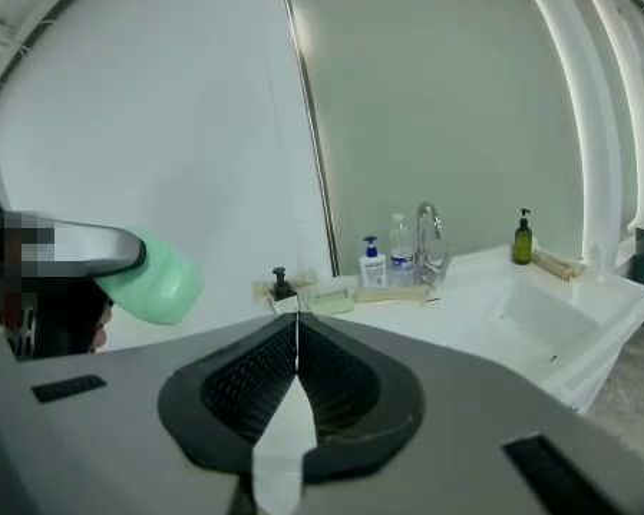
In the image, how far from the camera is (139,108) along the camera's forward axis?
21.02 inches

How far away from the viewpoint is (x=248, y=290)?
28.40 inches

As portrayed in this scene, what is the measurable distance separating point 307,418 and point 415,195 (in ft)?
2.53

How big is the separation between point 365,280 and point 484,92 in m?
0.93

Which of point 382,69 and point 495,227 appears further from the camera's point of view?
point 495,227

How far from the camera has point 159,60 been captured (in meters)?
0.48

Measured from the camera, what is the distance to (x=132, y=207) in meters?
0.65

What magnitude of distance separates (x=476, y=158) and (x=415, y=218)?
1.213 ft

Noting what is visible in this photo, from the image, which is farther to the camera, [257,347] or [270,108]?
[270,108]

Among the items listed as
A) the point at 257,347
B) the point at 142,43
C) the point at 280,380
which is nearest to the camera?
the point at 257,347

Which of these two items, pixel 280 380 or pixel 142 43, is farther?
pixel 142 43

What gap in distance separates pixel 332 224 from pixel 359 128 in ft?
1.24

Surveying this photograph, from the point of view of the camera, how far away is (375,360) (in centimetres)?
7.4

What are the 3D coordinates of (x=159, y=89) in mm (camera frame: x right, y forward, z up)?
(-593, 516, 595)

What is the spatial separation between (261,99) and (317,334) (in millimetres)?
706

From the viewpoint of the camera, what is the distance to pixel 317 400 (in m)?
0.10

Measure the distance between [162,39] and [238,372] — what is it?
111.2 centimetres

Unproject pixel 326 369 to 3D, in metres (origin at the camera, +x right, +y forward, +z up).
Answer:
(0.002, 0.093, -0.049)

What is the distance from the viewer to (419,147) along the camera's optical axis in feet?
2.39

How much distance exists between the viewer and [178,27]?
1.426 feet

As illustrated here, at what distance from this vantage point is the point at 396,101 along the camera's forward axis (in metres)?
0.68

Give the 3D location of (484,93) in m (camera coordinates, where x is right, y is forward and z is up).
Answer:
(0.713, 0.651, 0.644)

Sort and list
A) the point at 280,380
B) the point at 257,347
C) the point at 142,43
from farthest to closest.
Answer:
the point at 142,43 > the point at 280,380 > the point at 257,347
